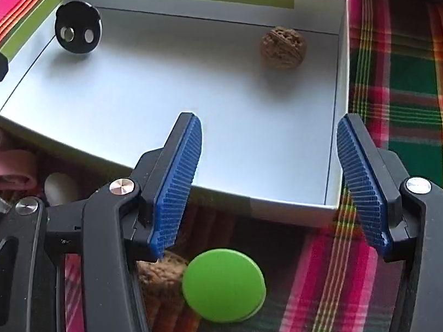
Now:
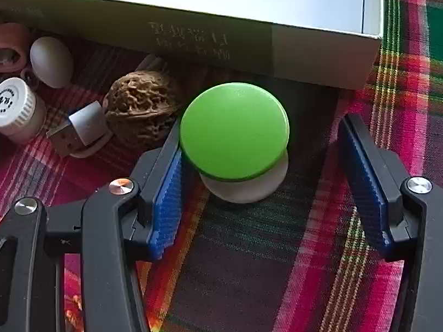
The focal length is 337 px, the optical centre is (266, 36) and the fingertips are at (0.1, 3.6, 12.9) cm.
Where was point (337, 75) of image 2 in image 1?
[304, 220]
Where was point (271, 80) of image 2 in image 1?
[250, 220]
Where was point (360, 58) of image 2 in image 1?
[322, 216]
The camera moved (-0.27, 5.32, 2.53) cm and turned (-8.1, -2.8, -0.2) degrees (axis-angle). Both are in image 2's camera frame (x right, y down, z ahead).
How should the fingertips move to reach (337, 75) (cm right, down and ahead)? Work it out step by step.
In image 1: (304, 220)
Lens distortion: too large to triangulate
Depth by eye ≈ 12.8 cm
Right of the camera = (x - centre x) · depth / focal length = (337 - 266) · 12.8 / 337 = 2.7 cm
Down from the camera = (y - centre y) · depth / focal length = (75 - 36) · 12.8 / 337 = 1.5 cm
From the fingertips = (right, down, depth) - fingertips = (2.7, 1.5, 12.8) - (0.1, 3.6, 12.9) = (2.6, -2.1, -0.1) cm
Between the fingers? no
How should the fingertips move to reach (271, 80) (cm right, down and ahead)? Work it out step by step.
In image 1: (250, 220)
Lens distortion: too large to triangulate
Depth by eye ≈ 14.3 cm
Right of the camera = (x - centre x) · depth / focal length = (271 - 266) · 14.3 / 337 = 0.2 cm
Down from the camera = (y - centre y) · depth / focal length = (80 - 36) · 14.3 / 337 = 1.9 cm
From the fingertips = (right, down, depth) - fingertips = (0.2, 1.9, 14.3) - (0.1, 3.6, 12.9) = (0.1, -1.7, 1.4) cm
Between the fingers? no
